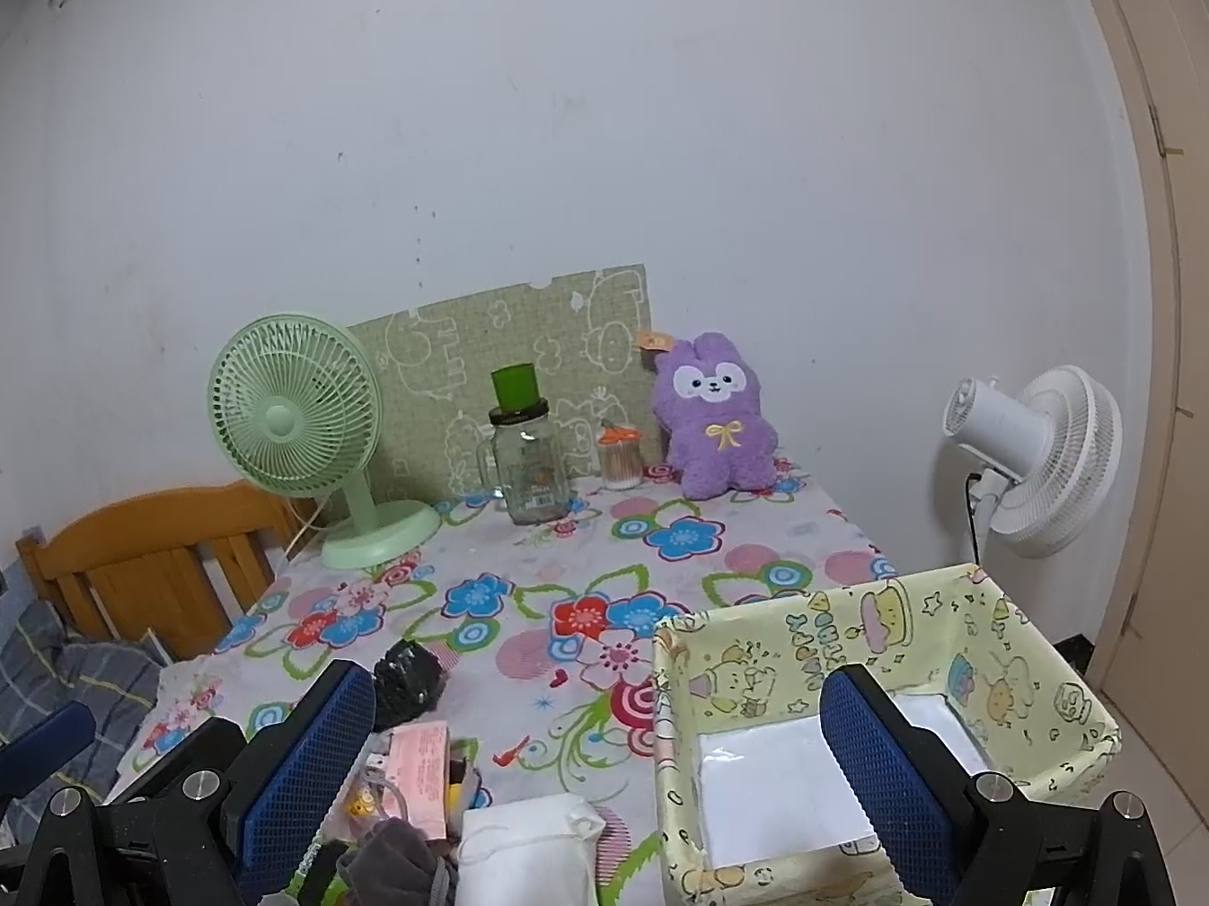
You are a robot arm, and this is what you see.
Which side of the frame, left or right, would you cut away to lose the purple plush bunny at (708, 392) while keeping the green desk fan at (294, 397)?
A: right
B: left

A

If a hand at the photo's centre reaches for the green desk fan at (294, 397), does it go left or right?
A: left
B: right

A

